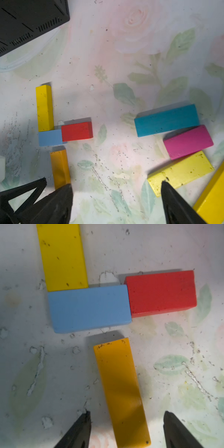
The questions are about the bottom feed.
Q1. how far away is the light blue block at pixel [89, 308] from the camera in this shot
No need to be exact. Write numbers in words.
A1. Nine centimetres

Q2. need distance the long yellow block at pixel [62, 256] to the amber block at pixel [120, 388]
No need to be exact. Write numbers in words.
A2. Ten centimetres

Q3. Longest side of the light blue block at pixel [89, 308] — how long? No need to be exact. Write numbers in words.
A3. Six centimetres

Q4. Compute the real length of the red block at pixel [162, 293]. No need to be exact. Write numbers in words.
A4. Six centimetres

